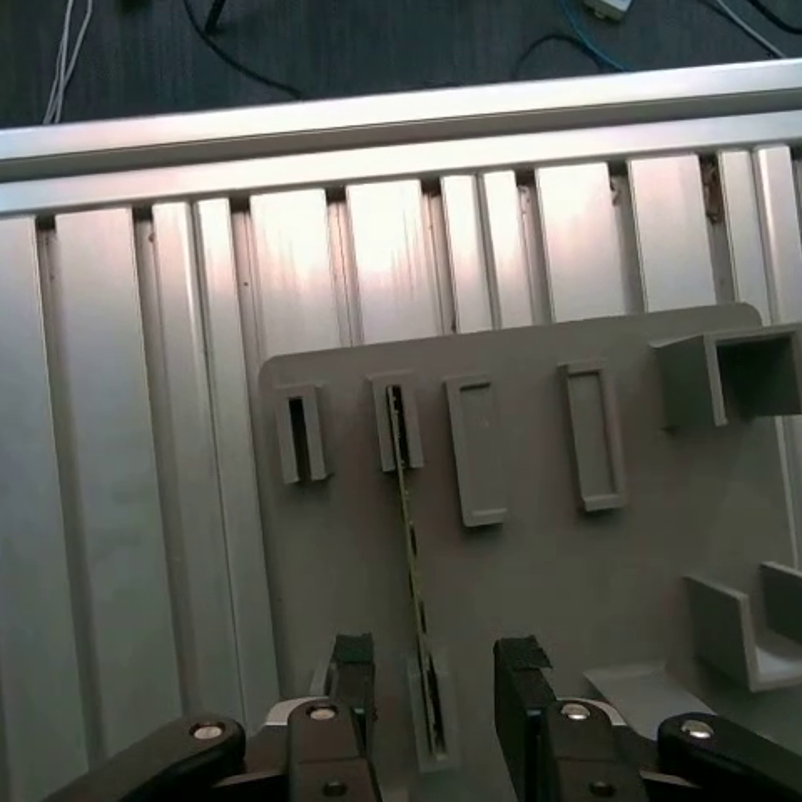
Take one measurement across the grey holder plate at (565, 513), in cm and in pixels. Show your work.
Physical span ~ 21.2 cm
Opposite edges: (271, 592), (787, 530)
Span in the image = sqrt((787 - 271)**2 + (592 - 530)**2) = 520 px
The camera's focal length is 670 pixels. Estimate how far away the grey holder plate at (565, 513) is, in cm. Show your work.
Distance = focal length * physical span / span in the image = 670 * 21.2 / 520 = 27.3 cm
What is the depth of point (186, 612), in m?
0.266
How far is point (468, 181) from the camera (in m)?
0.276
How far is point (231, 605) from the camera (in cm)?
26.7
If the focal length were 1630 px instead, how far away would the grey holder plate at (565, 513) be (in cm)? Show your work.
Distance = focal length * physical span / span in the image = 1630 * 21.2 / 520 = 66.5 cm
